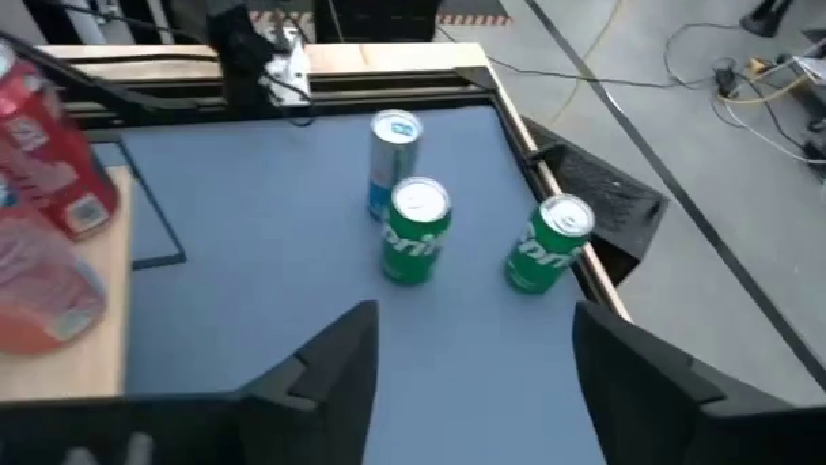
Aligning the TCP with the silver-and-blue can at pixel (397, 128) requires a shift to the left.
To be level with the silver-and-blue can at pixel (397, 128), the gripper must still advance 38 cm.
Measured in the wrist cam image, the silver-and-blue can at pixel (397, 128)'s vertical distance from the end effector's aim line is 1 cm up.
